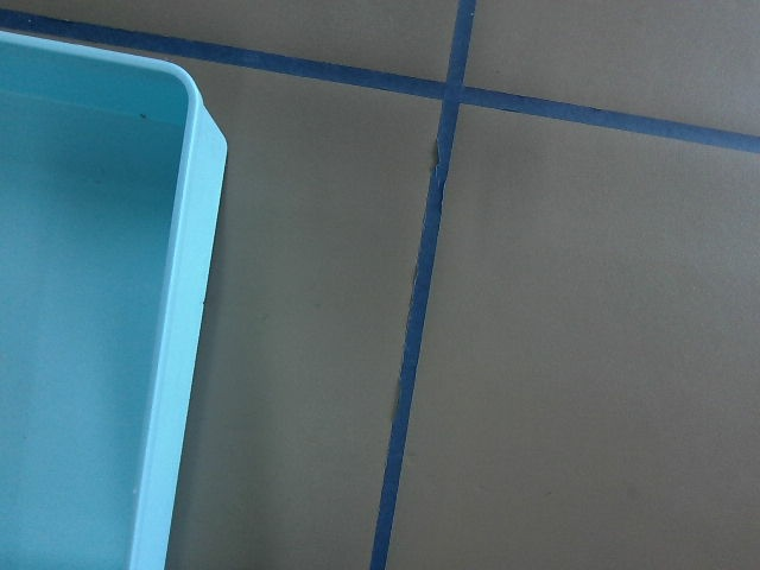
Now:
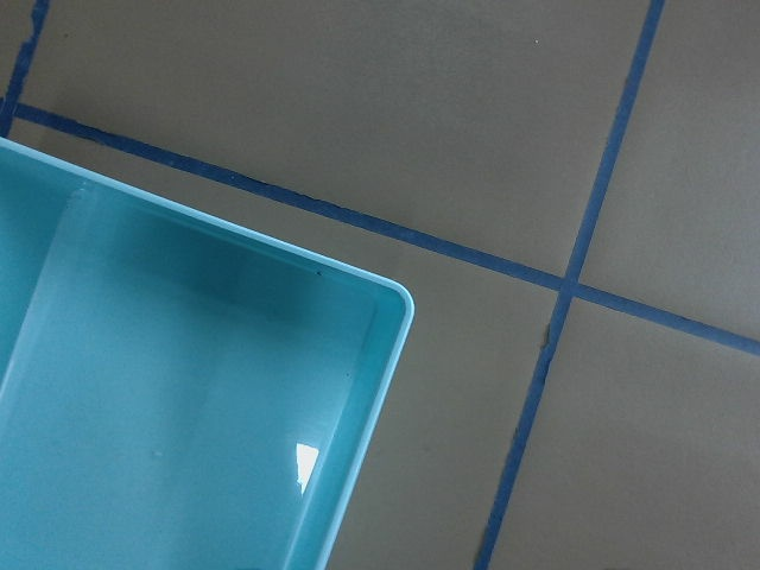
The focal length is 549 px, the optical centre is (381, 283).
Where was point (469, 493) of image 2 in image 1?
[375, 347]
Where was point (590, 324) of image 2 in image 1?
[485, 133]
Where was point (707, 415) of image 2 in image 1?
[634, 218]
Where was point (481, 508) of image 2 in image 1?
[391, 362]
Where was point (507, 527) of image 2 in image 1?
[424, 378]
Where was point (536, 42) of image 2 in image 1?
out of view
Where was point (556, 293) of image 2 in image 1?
[439, 102]
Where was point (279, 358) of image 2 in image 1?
[125, 225]
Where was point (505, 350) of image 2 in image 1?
[389, 179]
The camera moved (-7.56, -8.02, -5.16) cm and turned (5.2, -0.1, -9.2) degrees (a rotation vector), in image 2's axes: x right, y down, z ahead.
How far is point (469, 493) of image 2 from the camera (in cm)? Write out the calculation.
Same point in image 1: (375, 347)
Lens distortion: small
Without the rotation = (375, 347) rotated by (-5.2, 0.1, 9.2) degrees = (362, 396)
Parallax in x = 362 - 469 = -107 px
Pixels from centre = 362 - 381 = -19 px
Depth = (focal length * move right - pixels from centre * move ahead) / parallax = (549 * (-7.56) - (-19) * (-5.16)) / (-107) = (-4150.44 - 98.04) / (-107) = -4248.48 / (-107) = 39.7 cm
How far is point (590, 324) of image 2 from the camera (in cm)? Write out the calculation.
Same point in image 1: (485, 133)
Lens distortion: small
Without the rotation = (485, 133) rotated by (-5.2, 0.1, 9.2) degrees = (502, 203)
Parallax in y = 203 - 324 = -121 px
Pixels from centre = 203 - 283 = -80 px
Depth = (focal length * move down - pixels from centre * move ahead) / parallax = (549 * (-8.02) - (-80) * (-5.16)) / (-121) = (-4402.98 - 412.8) / (-121) = -4815.78 / (-121) = 39.8 cm
